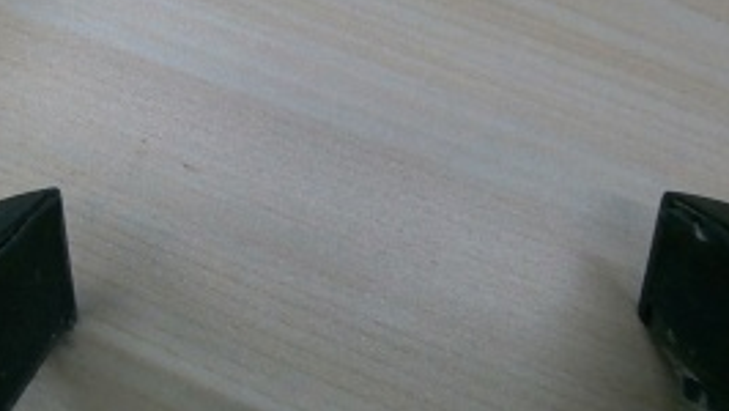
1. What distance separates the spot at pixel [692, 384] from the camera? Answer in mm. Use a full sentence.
The range from the camera to the spot at pixel [692, 384] is 97 mm.
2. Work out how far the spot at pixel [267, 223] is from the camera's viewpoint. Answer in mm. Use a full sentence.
From where the picture was taken, the spot at pixel [267, 223] is about 102 mm away.
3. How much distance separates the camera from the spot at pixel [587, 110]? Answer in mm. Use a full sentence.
Measured from the camera, the spot at pixel [587, 110] is 116 mm away.
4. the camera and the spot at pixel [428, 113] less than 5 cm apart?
No
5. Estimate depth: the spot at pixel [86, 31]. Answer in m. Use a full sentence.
In this image, the depth of the spot at pixel [86, 31] is roughly 0.11 m.
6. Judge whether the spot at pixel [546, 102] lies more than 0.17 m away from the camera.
No
